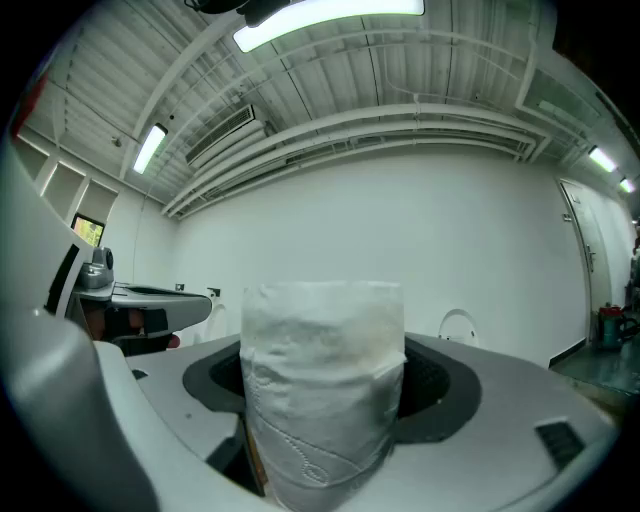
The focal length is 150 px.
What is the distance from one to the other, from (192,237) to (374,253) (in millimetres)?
3035

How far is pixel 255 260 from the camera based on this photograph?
1.573m

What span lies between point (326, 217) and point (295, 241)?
38.3 cm

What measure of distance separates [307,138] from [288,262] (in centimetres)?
131.9

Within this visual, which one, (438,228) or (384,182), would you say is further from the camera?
(384,182)

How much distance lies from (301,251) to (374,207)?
31.08 inches

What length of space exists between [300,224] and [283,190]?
584 mm

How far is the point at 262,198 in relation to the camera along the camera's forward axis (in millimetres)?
1802

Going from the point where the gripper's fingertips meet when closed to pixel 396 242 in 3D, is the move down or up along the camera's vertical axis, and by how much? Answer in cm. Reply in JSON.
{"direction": "up", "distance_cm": 17.4}

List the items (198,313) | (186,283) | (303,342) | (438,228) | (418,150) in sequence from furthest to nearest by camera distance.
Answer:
1. (186,283)
2. (418,150)
3. (438,228)
4. (198,313)
5. (303,342)

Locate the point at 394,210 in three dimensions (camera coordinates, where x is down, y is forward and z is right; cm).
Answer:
(-41.4, 122.2, 63.2)

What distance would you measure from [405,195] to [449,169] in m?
0.626

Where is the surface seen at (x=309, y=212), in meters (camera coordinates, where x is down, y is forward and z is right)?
(-0.460, 1.498, -0.136)

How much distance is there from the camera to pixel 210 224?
2.113 meters

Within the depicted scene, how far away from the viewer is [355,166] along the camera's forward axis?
1.471 meters

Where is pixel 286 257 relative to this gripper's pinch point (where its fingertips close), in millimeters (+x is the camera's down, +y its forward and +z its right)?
(-51, 1340, -348)

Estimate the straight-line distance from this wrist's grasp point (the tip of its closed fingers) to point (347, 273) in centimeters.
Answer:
113.6

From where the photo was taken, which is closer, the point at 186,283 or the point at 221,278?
the point at 221,278

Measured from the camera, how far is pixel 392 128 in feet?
3.647

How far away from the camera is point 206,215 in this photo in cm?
224.3

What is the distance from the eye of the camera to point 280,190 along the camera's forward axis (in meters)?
1.728

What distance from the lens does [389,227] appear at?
1.201 meters

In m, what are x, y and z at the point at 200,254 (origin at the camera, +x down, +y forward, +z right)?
(-0.046, 2.010, -1.946)

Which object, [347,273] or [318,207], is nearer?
[347,273]

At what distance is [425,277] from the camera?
1.019m

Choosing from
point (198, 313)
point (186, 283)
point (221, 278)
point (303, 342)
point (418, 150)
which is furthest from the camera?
point (186, 283)

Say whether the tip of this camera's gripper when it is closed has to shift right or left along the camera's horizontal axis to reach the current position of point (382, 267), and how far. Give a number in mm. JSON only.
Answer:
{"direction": "right", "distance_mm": 480}
